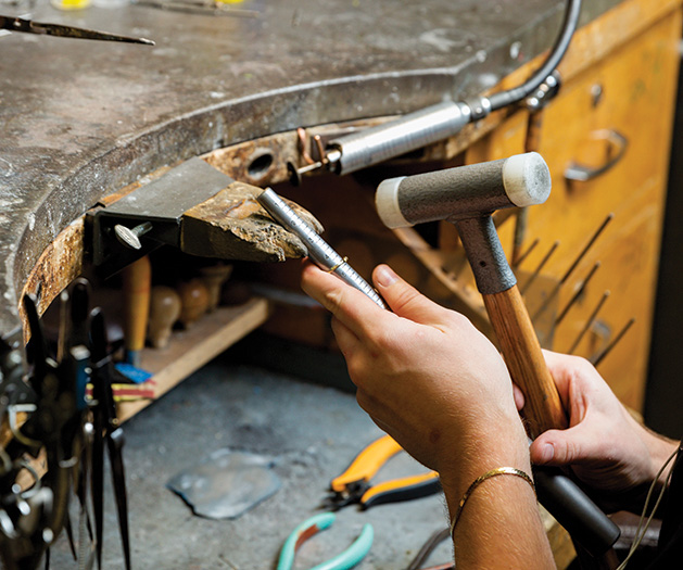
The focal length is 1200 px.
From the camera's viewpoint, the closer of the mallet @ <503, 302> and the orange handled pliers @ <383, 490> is the mallet.
